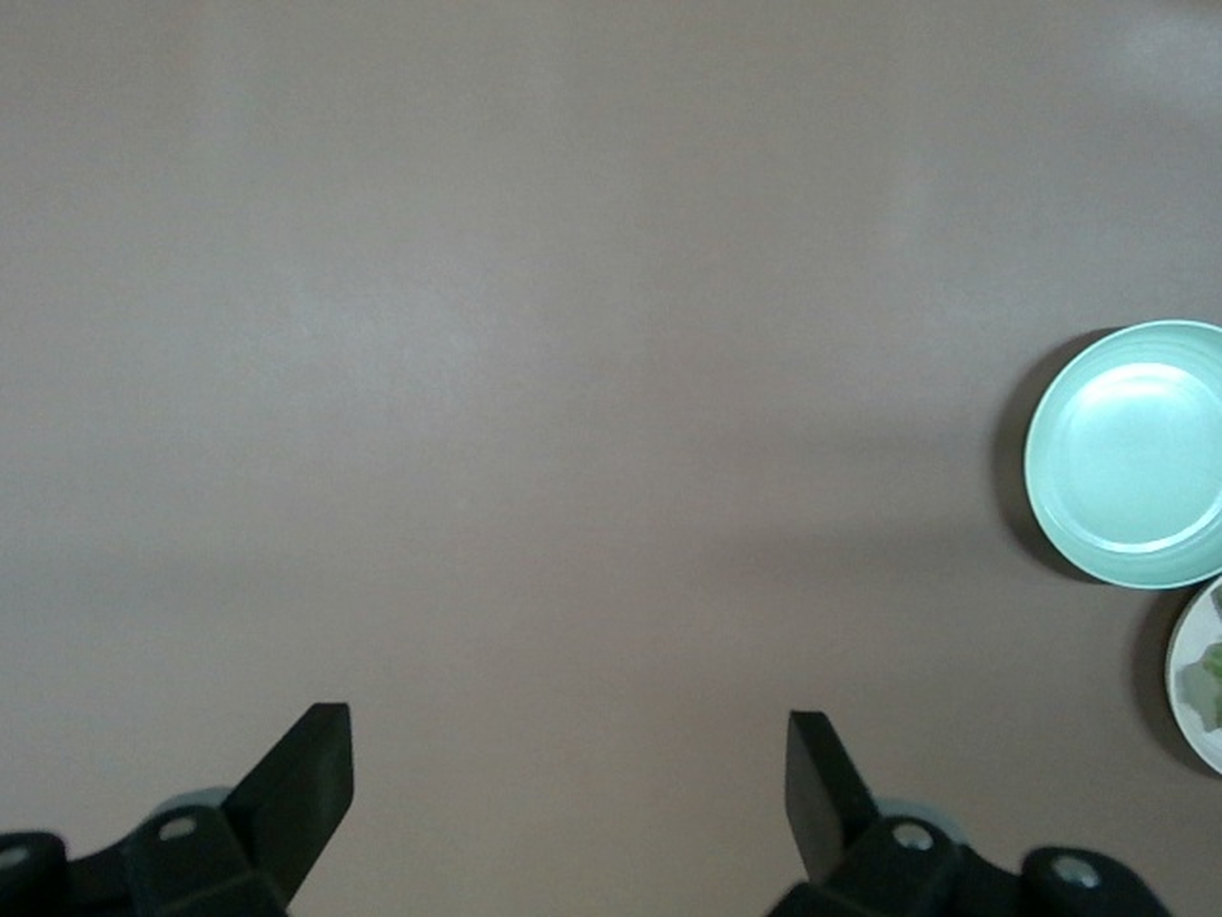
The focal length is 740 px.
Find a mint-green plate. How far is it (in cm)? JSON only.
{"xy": [1127, 428], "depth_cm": 55.4}
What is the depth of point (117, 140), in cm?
55.4
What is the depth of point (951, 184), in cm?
54.4
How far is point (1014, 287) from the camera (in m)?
0.55
